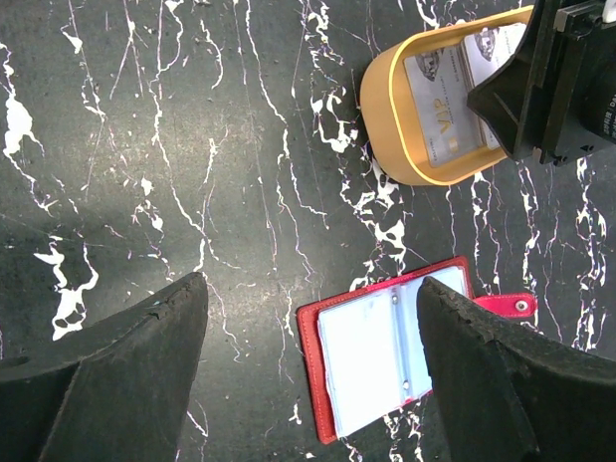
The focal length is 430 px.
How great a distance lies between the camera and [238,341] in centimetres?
28.0

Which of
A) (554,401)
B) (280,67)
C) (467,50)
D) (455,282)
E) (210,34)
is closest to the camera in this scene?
(554,401)

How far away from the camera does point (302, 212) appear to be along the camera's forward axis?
0.966 ft

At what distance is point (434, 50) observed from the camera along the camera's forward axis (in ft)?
1.076

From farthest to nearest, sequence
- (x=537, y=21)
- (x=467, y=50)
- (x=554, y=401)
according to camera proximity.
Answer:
(x=467, y=50), (x=537, y=21), (x=554, y=401)

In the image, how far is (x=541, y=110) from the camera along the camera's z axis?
24.5 centimetres

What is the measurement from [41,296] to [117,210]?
0.060 meters

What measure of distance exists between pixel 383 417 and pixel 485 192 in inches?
8.16

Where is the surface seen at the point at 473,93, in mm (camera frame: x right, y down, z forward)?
(119, -99, 304)

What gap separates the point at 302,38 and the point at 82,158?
15.7 cm

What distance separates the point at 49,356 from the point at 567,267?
471mm

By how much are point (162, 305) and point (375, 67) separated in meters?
0.235

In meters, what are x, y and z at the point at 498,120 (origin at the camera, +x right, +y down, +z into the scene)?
(0.129, -0.074, 0.287)

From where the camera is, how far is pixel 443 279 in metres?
0.347

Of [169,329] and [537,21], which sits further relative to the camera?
[537,21]

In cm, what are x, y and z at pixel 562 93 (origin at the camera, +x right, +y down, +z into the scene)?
(13.5, -7.3, 22.3)

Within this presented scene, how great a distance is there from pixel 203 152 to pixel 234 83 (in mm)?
48

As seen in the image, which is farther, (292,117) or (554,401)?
(292,117)

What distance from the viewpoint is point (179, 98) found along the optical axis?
255mm

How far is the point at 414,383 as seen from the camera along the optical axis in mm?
336

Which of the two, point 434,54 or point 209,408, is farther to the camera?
point 434,54

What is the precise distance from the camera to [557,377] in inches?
2.45

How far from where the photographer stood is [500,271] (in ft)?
1.263
